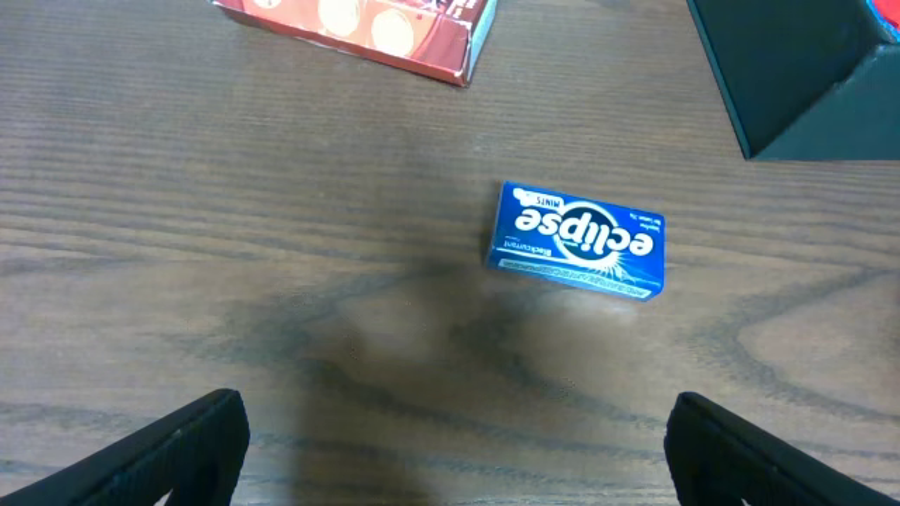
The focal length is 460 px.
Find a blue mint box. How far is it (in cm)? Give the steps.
Position in the image: (577, 241)
Edge pixels: (495, 223), (664, 260)
Span in pixels = √((664 − 495)² + (260 − 223)²) = 173 px
True span ≈ 7.6 cm
Depth = focal length × true span / span in pixels = 460 × 7.6 / 173 = 20.2 cm
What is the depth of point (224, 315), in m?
0.196
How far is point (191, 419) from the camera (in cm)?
8.0
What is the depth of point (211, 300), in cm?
19.8
